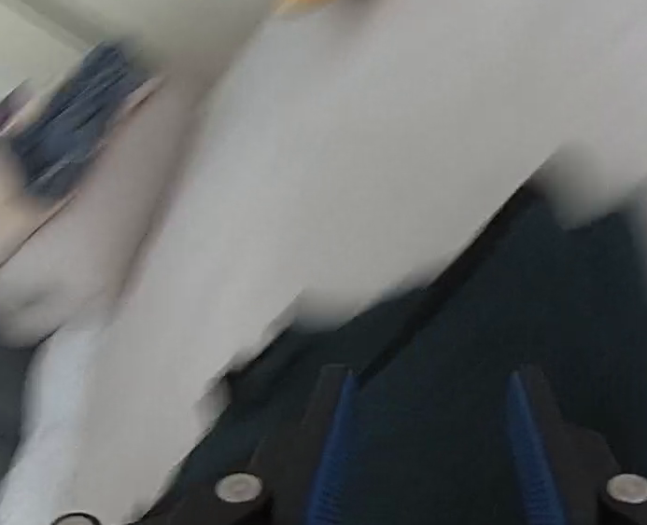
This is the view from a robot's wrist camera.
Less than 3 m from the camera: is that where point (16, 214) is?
yep
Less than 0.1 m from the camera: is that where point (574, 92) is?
nope
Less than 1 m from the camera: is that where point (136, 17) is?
nope
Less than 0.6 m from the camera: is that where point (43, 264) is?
nope
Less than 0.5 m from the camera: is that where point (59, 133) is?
nope
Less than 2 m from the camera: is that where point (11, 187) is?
yep
